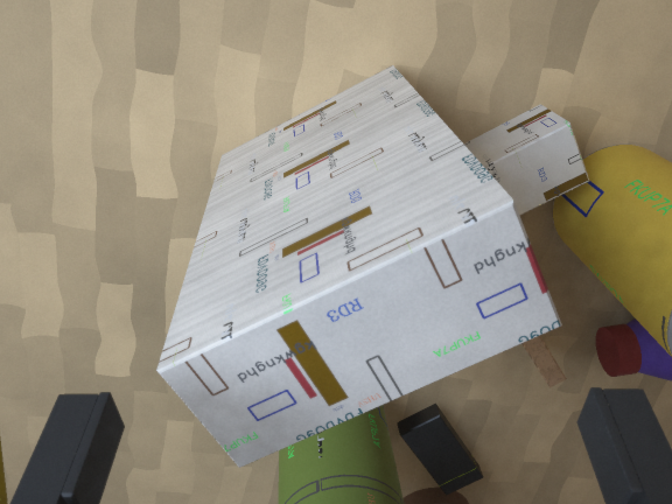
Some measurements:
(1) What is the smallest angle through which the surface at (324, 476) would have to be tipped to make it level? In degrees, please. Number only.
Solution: 90
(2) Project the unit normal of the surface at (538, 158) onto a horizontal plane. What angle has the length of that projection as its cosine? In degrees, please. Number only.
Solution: 90
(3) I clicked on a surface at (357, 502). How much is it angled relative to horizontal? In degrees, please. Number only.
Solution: 90
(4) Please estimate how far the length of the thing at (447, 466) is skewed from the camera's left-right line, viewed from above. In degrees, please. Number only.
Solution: 59
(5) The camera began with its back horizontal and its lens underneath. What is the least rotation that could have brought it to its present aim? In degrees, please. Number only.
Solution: 27
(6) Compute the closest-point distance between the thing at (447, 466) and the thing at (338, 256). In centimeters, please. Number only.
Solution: 17
